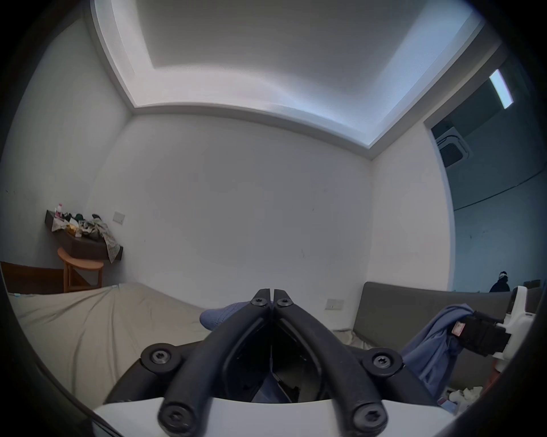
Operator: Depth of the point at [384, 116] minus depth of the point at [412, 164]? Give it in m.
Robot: Roughly 0.30 metres.
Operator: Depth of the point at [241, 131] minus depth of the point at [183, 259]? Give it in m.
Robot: Roughly 0.34 metres.
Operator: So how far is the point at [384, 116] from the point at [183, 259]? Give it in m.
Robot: Roughly 2.49 metres.
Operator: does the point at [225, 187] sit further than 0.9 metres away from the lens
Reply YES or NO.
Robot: YES.
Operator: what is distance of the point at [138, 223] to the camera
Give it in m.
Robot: Roughly 1.17 metres.
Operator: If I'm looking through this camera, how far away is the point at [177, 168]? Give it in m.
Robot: Roughly 1.33 metres.
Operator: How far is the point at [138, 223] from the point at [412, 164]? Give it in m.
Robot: Roughly 2.49 metres.
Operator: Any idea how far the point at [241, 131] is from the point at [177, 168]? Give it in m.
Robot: Roughly 0.76 metres.
